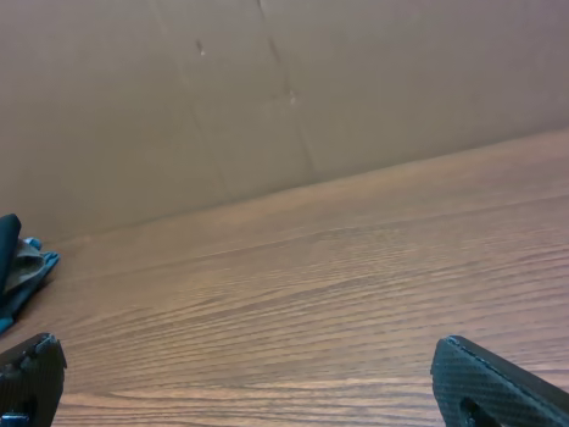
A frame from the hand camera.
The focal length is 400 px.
Is pixel [496, 148] more distant from the camera than 10 in? True or false?
=> true
Of pixel [423, 298] and pixel [195, 72], which is a longer way from the camera?
=> Pixel [195, 72].
closer one? pixel [316, 240] / pixel [297, 134]
=> That would be pixel [316, 240].
Where along the depth axis is pixel [236, 155], counting from the camera?
=> Roughly 25.2 in from the viewpoint.
What depth does the camera see pixel [18, 314] at?
=> 21.5 in from the camera.
Give me the direct distance from pixel [18, 314] to pixel [423, 298].
=> That's roughly 21.6 in.
